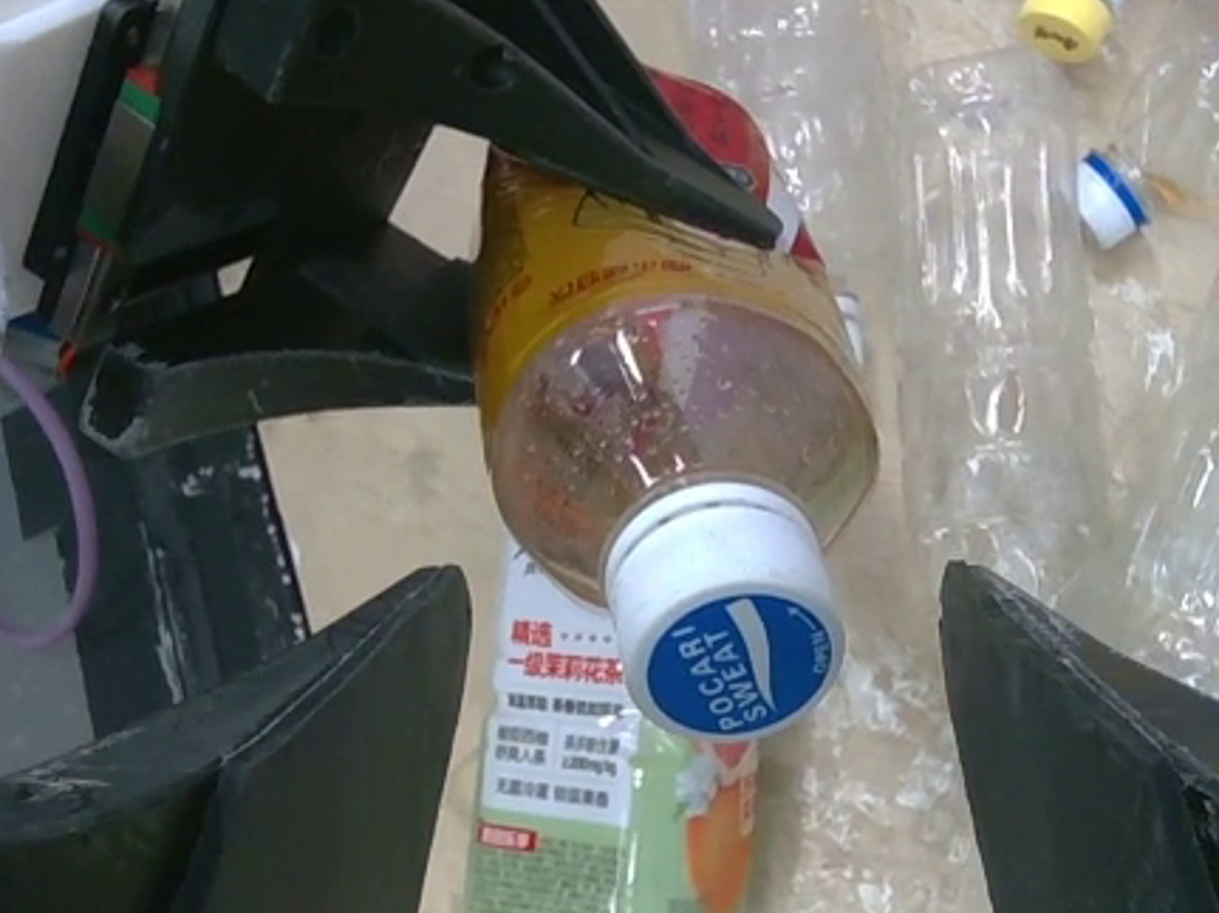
the depth move for the white cap at x=722, y=603 to reach the yellow cap at x=1067, y=18, relative to the camera, is farther
If the robot picked up the white cap at x=722, y=603, it would carry it to the yellow cap at x=1067, y=18 by moving it to the right in the frame.
In image terms, the vertical direction the yellow cap at x=1067, y=18 must move to reach the white cap at x=722, y=603 is down.
